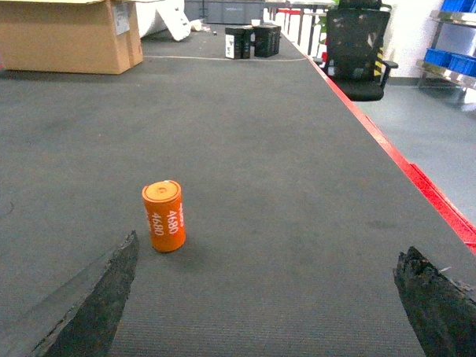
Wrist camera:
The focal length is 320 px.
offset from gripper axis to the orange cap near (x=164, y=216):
Left 8.8 cm and down 15.5 cm.
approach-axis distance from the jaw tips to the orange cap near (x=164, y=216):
21.5 cm.
